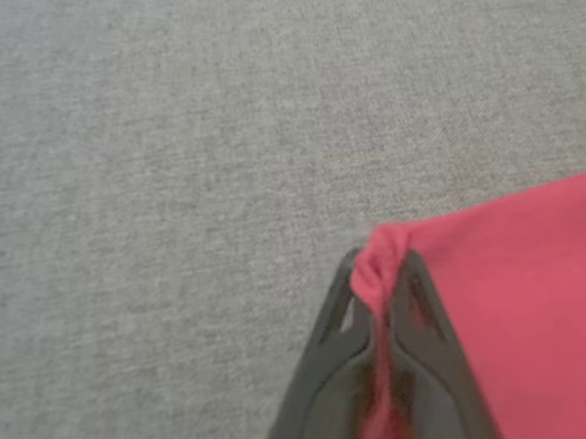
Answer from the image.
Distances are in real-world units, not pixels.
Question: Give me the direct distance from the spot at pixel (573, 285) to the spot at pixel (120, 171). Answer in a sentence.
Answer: A string stretched from the spot at pixel (573, 285) to the spot at pixel (120, 171) would measure 10.8 centimeters.

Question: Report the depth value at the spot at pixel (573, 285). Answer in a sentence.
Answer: The camera sees the spot at pixel (573, 285) at a depth of 10.2 centimeters.

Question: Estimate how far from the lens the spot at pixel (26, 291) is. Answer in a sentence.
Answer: The z-distance from the camera to the spot at pixel (26, 291) is 11.8 centimeters.

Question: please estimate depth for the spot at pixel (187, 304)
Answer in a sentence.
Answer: The camera depth at the spot at pixel (187, 304) is 11.1 centimeters.

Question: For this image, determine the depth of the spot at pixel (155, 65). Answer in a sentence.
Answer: Measured from the camera, the spot at pixel (155, 65) is 15.5 centimeters away.

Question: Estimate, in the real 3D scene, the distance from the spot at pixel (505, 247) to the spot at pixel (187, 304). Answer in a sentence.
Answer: The distance from the spot at pixel (505, 247) to the spot at pixel (187, 304) is 6.9 centimeters.

